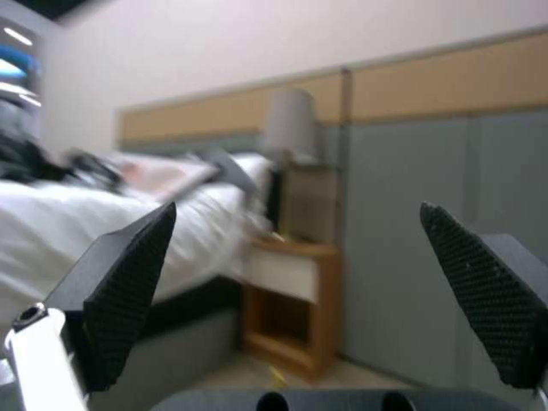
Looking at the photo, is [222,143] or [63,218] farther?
[222,143]

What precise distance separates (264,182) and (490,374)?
1165 mm

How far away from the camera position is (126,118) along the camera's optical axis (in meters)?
2.58

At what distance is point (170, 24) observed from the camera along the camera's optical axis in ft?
7.40

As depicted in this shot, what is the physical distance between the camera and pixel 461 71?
1105mm

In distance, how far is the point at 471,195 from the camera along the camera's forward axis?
42.44 inches

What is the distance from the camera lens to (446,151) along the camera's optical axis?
1.13 metres

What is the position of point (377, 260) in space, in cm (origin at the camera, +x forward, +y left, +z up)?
(129.8, -48.6, -19.3)

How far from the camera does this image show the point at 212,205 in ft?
3.61

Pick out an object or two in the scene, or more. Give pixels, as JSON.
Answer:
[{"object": "nightstand", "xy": [291, 297]}]

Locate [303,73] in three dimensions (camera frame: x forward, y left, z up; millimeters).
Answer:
(1505, -159, 536)

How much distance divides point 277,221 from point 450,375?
95.0 cm

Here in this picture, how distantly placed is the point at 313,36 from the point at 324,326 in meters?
1.14

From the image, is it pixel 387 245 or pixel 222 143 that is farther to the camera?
pixel 222 143

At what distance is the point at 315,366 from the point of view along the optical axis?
1183mm

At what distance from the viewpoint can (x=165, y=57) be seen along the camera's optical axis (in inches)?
89.72

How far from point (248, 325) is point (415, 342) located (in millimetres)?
766

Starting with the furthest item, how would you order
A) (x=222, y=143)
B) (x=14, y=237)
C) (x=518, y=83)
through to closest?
(x=222, y=143) → (x=518, y=83) → (x=14, y=237)
